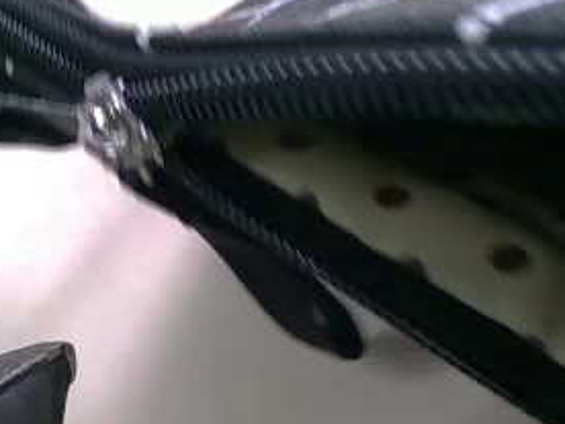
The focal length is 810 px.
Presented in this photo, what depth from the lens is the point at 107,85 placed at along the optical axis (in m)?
0.092

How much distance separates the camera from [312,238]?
0.265 ft

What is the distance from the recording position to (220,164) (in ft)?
0.278

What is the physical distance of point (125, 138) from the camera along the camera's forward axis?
0.090 metres

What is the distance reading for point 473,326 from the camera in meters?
0.075

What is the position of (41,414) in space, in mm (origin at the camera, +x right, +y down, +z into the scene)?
(-25, 21, 82)

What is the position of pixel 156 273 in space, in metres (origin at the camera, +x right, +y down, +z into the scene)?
(-0.028, 0.014, 0.178)

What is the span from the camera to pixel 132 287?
0.179 metres

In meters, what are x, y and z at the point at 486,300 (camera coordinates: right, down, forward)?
(0.019, 0.008, 0.076)

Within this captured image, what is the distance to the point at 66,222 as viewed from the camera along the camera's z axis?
203 millimetres

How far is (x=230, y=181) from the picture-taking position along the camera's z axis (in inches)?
3.31

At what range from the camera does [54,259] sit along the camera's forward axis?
0.198 meters
